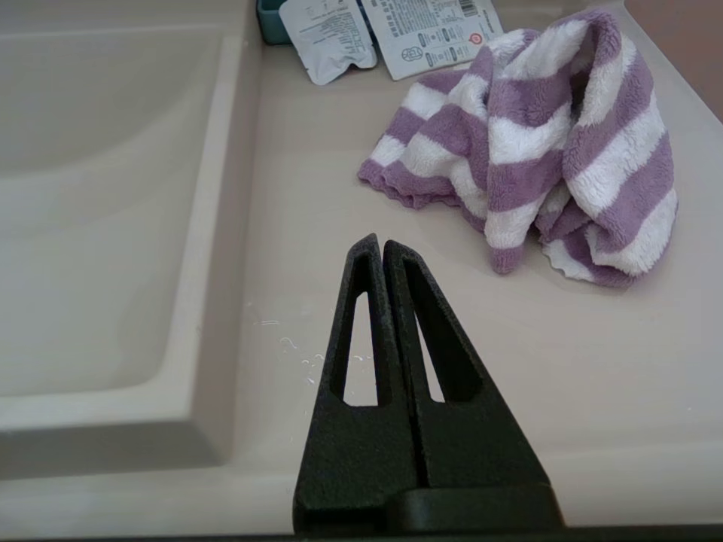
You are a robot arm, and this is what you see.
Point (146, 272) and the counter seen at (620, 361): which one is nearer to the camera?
The counter seen at (620, 361)
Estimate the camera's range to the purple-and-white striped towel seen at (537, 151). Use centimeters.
26.8 centimeters
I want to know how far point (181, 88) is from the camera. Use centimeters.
40.0 centimeters
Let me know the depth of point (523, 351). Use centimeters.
27.4 centimeters
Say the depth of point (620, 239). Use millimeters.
271 millimeters
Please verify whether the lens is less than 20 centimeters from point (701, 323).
No
